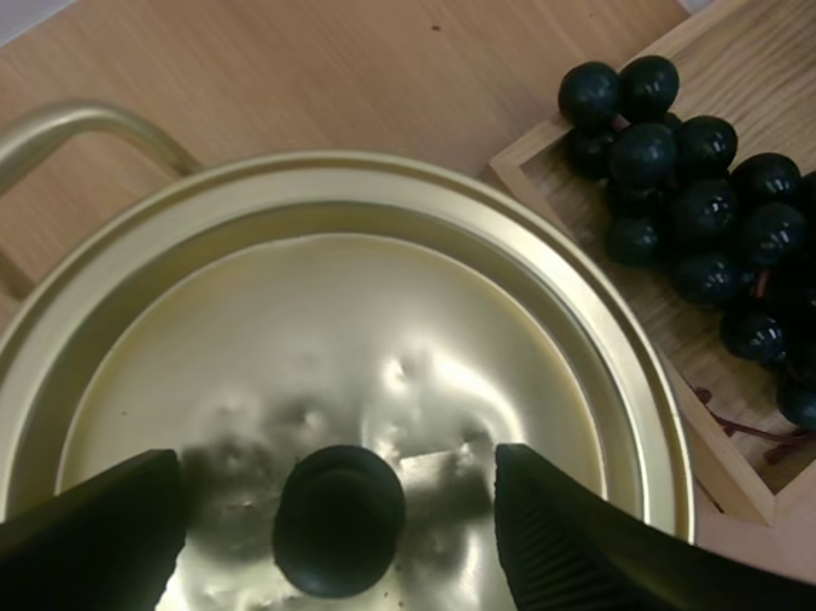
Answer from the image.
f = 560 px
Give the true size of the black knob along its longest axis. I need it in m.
Roughly 0.033 meters.
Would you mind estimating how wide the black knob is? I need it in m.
Roughly 0.023 meters.
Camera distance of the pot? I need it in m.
Roughly 0.140 meters.
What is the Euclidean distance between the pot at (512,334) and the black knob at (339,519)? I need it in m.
Roughly 0.065 meters.
